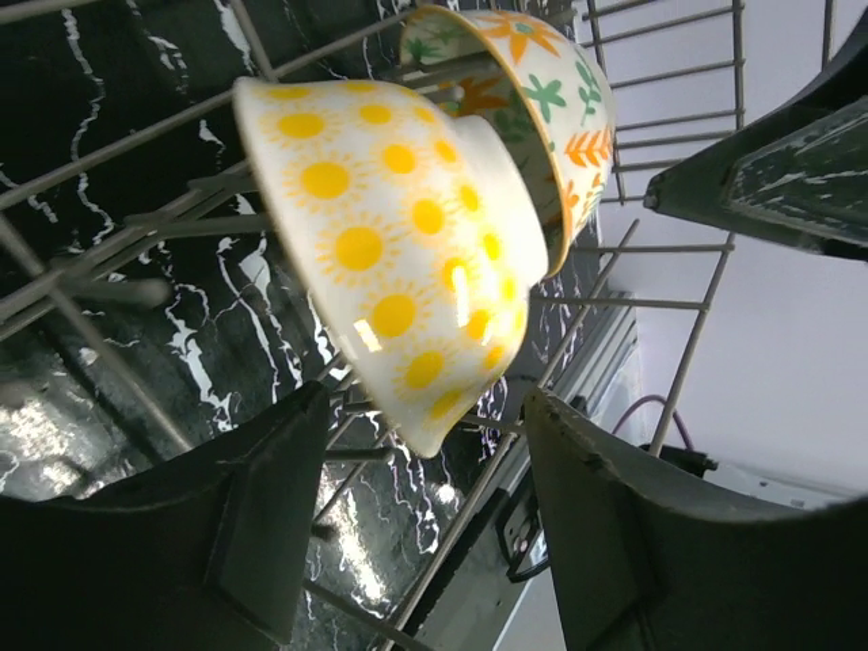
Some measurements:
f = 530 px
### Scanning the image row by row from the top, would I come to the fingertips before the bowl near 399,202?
No.

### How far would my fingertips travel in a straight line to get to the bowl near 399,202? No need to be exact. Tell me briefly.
About 6 centimetres from the bowl near 399,202.

